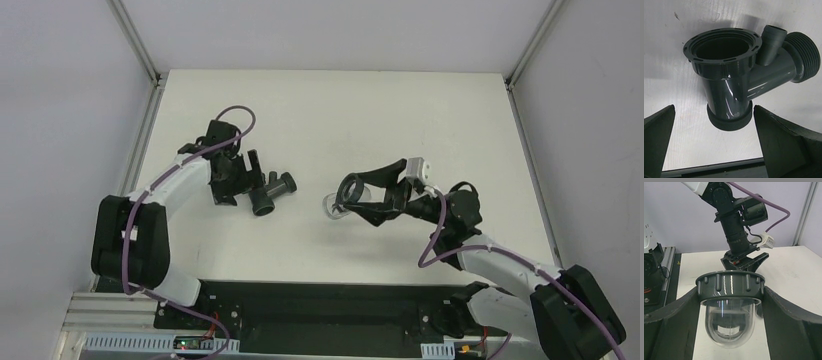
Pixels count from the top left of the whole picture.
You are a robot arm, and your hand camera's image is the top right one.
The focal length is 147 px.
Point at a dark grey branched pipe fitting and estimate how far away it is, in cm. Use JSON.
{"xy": [733, 84], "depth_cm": 12.7}
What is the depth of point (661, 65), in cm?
16.4
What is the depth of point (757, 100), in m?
0.234
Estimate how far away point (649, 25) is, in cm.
13.9
